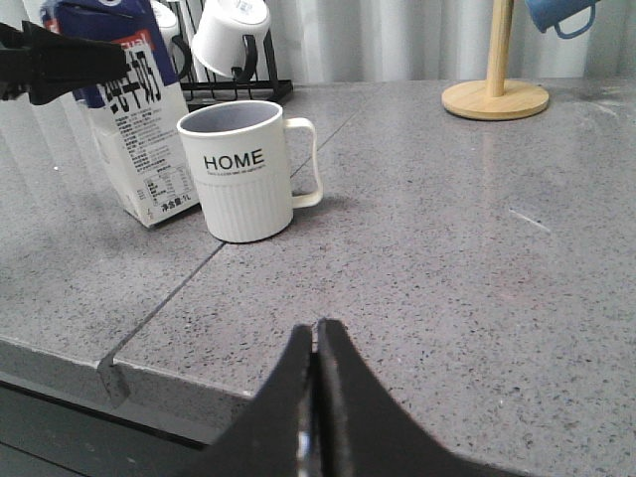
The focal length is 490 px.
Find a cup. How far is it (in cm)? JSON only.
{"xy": [235, 146], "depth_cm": 35.2}
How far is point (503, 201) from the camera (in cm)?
41.3
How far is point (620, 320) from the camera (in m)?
0.280
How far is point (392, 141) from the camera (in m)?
0.563
